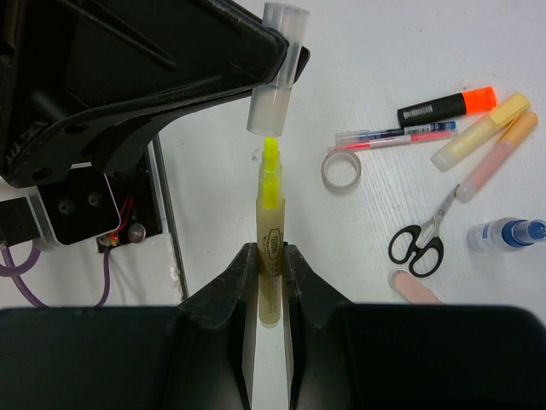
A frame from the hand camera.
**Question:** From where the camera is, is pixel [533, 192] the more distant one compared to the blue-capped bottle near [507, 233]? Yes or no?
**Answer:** Yes.

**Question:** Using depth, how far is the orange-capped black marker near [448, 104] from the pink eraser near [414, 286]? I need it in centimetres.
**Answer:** 21.4 centimetres.

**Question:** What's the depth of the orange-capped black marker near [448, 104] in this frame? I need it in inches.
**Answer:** 15.4 inches.

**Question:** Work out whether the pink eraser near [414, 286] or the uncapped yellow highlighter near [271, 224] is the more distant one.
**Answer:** The pink eraser.

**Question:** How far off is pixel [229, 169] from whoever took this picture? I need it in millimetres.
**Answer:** 472 millimetres.

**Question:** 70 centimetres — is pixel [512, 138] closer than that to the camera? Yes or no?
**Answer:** Yes.

